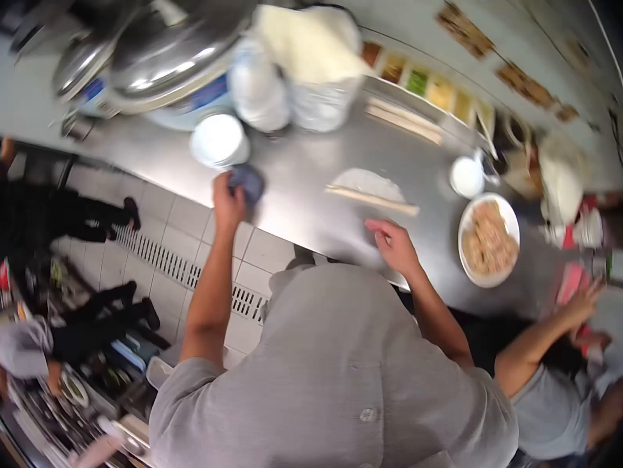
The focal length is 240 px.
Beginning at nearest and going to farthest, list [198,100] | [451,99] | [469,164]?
[198,100]
[451,99]
[469,164]

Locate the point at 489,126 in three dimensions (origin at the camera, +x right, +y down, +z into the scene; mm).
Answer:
(519, -308, 501)

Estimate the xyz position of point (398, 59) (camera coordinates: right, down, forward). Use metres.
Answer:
(0.258, -0.507, 0.531)

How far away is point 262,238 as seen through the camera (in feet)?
4.839

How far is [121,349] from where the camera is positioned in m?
1.055

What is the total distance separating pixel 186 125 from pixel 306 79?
30.8 centimetres

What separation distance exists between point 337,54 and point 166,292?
5.677 feet

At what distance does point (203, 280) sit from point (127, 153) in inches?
25.09

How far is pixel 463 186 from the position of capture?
1.775 ft

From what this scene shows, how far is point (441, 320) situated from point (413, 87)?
60.2cm

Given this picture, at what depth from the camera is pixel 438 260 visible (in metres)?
0.625

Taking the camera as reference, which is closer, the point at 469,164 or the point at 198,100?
the point at 198,100

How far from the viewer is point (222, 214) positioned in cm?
48.0

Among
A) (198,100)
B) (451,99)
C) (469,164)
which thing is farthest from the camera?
(469,164)

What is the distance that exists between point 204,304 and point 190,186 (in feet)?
1.266

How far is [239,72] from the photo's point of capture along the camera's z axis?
299 mm

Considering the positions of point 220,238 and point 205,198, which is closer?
point 220,238

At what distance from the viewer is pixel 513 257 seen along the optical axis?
0.510 m

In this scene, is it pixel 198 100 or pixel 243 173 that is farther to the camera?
pixel 243 173

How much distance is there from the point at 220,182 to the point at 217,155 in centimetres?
6.6

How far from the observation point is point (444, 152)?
0.594 metres

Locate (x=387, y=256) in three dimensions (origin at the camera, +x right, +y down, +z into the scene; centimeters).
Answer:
(15.1, 4.4, 45.8)

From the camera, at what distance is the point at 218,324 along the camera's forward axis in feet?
1.273
